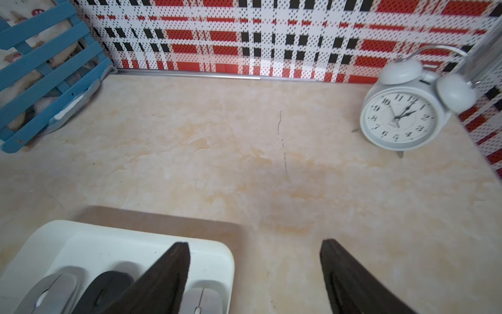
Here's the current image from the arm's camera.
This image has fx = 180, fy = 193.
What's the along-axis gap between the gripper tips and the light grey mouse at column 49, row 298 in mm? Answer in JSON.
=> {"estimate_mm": 55}
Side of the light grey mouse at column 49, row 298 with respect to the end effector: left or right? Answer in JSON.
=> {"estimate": "left"}
